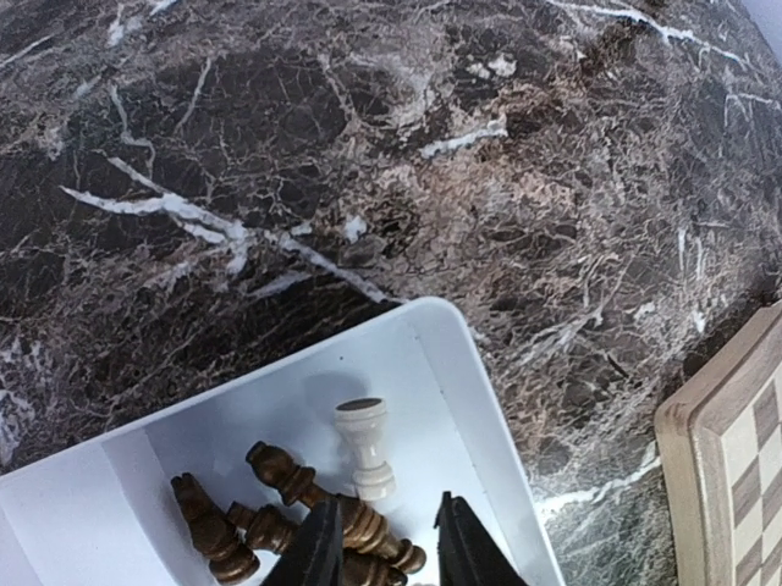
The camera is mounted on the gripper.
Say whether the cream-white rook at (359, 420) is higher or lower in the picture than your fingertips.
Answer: higher
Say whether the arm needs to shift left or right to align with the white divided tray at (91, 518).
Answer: left
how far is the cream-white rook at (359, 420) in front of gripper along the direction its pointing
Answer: 3.3 cm
